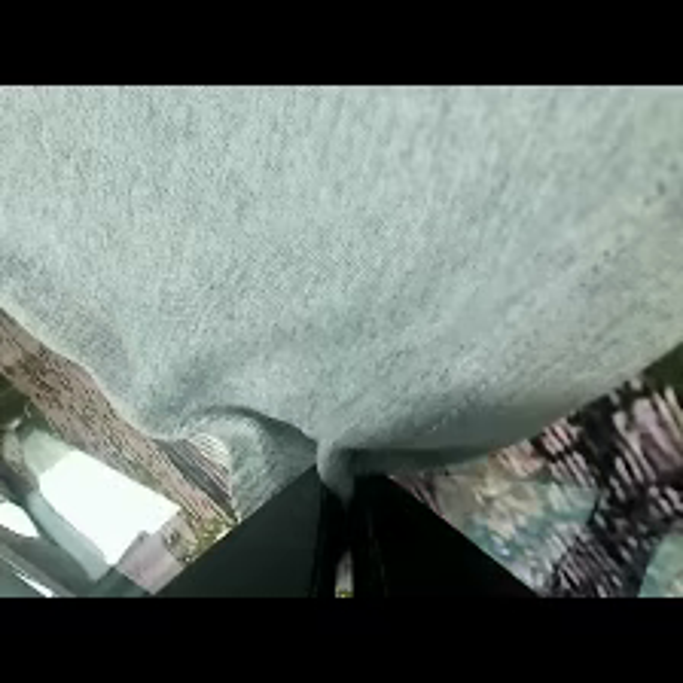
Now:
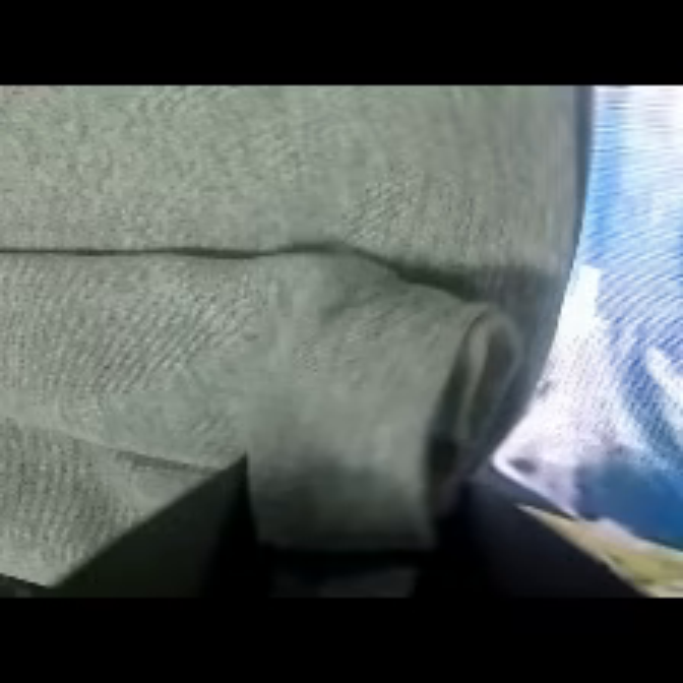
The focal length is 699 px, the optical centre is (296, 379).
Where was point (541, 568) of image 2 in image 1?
on the gripper
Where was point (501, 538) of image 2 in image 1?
on the gripper
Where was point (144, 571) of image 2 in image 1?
on the gripper
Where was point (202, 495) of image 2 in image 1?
on the gripper
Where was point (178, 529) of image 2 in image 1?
on the gripper
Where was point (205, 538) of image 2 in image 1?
on the gripper
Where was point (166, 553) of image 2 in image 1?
on the gripper
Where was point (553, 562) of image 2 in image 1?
on the gripper
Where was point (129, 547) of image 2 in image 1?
on the gripper
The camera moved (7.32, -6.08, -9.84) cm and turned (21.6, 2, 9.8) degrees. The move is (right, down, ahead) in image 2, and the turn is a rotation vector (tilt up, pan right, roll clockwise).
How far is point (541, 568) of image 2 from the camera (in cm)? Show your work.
Same point in image 1: it moves with the camera, so can't triangulate
Estimated depth ≈ 10.6 cm
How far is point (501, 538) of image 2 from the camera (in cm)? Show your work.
Same point in image 1: it moves with the camera, so can't triangulate
Estimated depth ≈ 11.9 cm
